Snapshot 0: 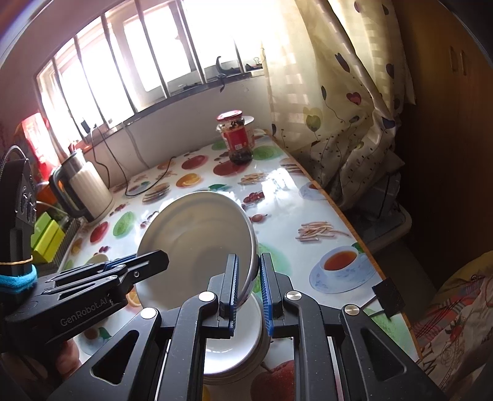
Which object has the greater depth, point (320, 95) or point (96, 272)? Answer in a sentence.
I'd go with point (320, 95).
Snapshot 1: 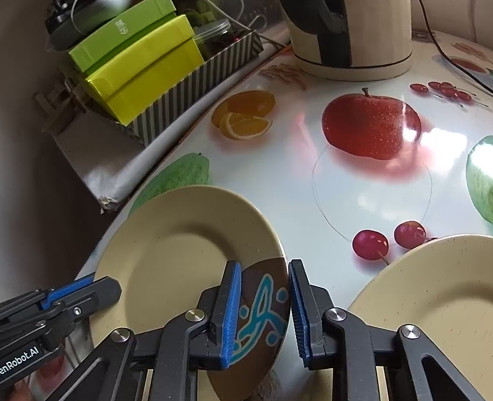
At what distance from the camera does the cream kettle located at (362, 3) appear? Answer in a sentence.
That's 14.1 centimeters.
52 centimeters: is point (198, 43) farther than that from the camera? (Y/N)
N
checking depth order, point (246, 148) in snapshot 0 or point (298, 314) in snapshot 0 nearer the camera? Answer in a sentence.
Point (298, 314) in snapshot 0 is closer.
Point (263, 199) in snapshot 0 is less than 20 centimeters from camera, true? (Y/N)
N
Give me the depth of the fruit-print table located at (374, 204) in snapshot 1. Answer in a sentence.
The fruit-print table located at (374, 204) in snapshot 1 sits about 13.5 centimeters away.
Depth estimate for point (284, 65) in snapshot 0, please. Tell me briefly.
42.3 centimeters.
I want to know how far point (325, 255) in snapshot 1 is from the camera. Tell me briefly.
Around 13.0 centimeters.
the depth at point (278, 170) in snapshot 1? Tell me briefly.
17.4 centimeters or so.
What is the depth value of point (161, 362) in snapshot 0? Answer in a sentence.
That's 5.2 centimeters.
